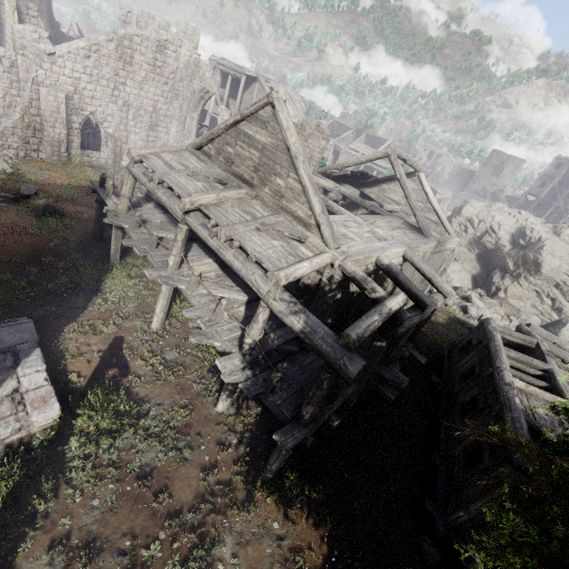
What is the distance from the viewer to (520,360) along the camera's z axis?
11664mm

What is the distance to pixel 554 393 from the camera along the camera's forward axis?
10.3 meters

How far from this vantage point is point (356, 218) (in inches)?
501

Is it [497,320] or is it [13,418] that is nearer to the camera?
[13,418]

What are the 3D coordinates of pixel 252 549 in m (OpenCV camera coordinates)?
(-0.77, 6.27, 6.72)

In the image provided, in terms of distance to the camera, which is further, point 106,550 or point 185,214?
point 185,214

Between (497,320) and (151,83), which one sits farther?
(151,83)

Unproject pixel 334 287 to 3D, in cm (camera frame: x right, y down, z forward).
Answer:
(153, 9, 866)

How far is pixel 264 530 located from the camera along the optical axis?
709 cm

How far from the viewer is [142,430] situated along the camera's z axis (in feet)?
26.7

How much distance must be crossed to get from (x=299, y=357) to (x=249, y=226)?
14.3ft

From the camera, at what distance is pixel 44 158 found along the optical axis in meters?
21.2

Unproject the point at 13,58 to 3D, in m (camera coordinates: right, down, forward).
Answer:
(-19.61, -16.39, 20.61)

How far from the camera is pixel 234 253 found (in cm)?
805

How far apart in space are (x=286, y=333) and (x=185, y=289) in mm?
3734

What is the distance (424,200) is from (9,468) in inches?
889

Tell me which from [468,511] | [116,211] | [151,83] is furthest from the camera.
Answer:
[151,83]

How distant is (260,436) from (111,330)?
21.5 ft

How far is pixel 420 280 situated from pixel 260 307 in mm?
13474

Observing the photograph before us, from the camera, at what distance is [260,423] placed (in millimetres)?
9328

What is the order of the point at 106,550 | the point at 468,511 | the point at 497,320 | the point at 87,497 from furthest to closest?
the point at 497,320 > the point at 468,511 > the point at 87,497 > the point at 106,550

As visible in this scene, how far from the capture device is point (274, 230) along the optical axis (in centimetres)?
893

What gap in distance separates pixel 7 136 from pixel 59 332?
18402 mm
